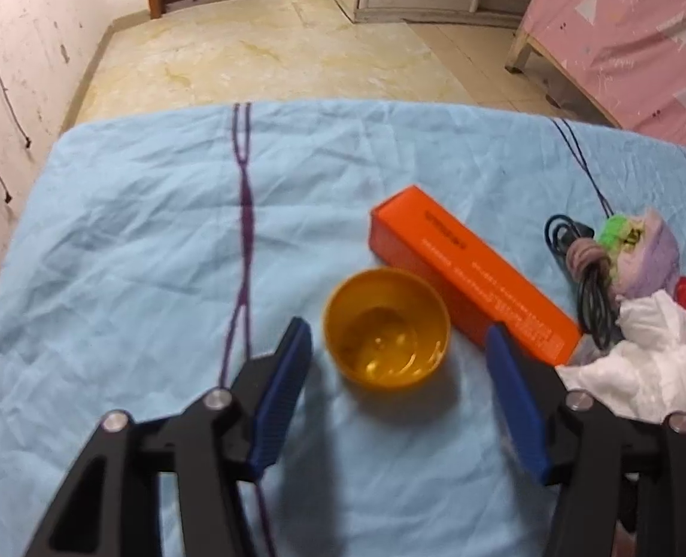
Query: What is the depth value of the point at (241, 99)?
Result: 130.2 cm
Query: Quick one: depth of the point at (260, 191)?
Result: 16.2 cm
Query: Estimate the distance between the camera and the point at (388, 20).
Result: 167.3 cm
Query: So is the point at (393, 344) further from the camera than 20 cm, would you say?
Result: No
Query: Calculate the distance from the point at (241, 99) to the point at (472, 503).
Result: 149.7 cm
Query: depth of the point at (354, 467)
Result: 11.4 cm
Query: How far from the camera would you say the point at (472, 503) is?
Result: 10.8 cm
